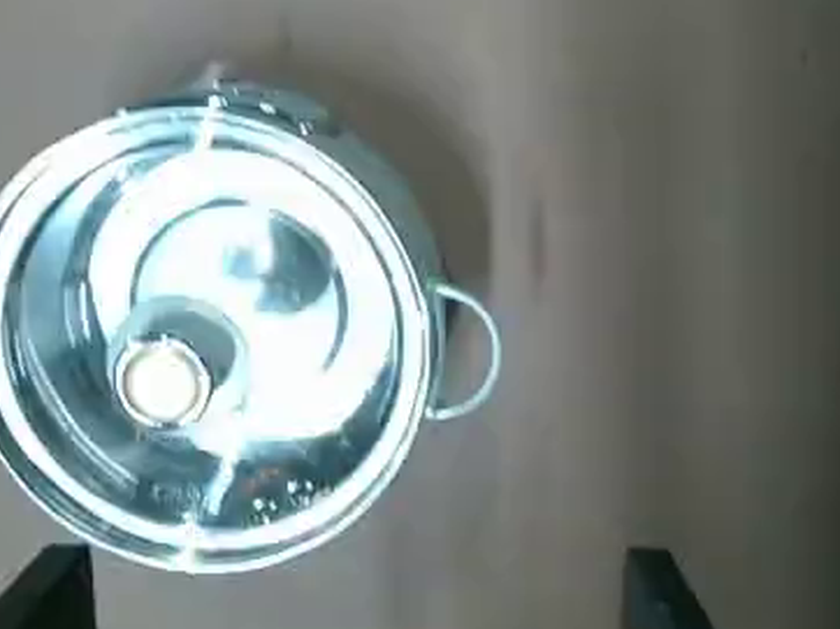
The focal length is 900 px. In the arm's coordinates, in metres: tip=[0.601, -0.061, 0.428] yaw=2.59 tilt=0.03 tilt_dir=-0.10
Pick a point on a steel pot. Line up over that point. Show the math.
Steel pot: at (203, 340)
Spot straight below the gripper: (425, 276)
Error right in the picture ≈ -0.103 m
Error up in the picture ≈ -0.021 m
Picture right, in the arm's axes = (cos(yaw), sin(yaw)) = (cos(2.59), sin(2.59)) = (-0.852, 0.524)
Picture up, in the arm's axes = (-sin(yaw), cos(yaw)) = (-0.524, -0.852)
Move = error right · picture right + error up · picture up = -0.103 · (-0.852, 0.524) + (-0.021) · (-0.524, -0.852) = (0.099, -0.036) m
Target = tip + move = (0.601, -0.061) + (0.099, -0.036) = (0.700, -0.097) m
Length of the move = √(0.099² + (-0.036)²) = 0.105 m
Already lined up (within 0.02 m)? 0.105 ≥ 0.02, so no
